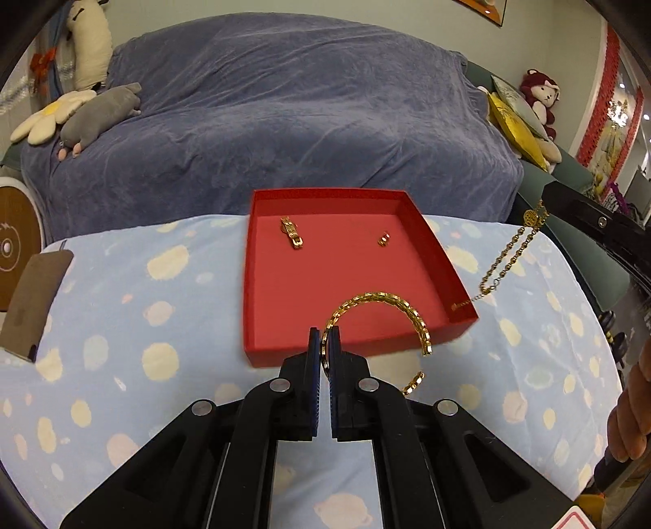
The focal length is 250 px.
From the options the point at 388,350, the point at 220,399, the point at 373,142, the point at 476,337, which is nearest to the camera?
the point at 220,399

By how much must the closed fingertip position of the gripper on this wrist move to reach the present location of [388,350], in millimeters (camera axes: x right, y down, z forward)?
(64, 45, 117)

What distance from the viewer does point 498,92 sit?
1.031 metres

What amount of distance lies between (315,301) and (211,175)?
0.613 meters

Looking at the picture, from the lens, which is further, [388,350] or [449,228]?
[449,228]

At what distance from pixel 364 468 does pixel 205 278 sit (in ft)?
0.902

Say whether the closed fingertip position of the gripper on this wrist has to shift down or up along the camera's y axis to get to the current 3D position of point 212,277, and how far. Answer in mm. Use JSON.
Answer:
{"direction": "up", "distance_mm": 30}

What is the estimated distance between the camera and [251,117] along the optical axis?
676 millimetres

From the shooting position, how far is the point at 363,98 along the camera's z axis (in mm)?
900

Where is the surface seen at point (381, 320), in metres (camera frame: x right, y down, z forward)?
(0.062, 0.054, 0.281)

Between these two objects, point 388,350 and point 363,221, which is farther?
point 363,221

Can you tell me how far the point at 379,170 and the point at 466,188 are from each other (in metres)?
0.394

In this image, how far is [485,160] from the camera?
0.830m

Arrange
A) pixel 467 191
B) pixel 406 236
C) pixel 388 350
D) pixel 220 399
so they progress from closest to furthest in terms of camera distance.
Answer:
pixel 220 399
pixel 388 350
pixel 406 236
pixel 467 191

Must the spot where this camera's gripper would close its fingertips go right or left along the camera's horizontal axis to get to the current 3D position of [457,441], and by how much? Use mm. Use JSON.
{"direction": "right", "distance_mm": 35}

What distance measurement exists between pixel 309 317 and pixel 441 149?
2.740ft

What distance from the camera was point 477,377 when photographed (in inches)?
9.68

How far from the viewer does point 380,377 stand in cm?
23.8

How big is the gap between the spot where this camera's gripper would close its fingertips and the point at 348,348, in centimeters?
9.8

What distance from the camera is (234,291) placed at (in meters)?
0.282

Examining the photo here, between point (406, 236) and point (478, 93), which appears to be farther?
point (478, 93)

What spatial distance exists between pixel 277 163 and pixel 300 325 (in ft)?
1.948

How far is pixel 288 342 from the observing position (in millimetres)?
253

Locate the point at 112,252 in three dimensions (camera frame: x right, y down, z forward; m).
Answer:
(-0.334, -0.032, 0.285)

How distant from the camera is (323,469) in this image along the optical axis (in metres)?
0.173

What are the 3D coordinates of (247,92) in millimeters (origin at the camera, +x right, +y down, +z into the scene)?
(-327, -739, 801)

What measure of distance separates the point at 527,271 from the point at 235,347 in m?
0.517
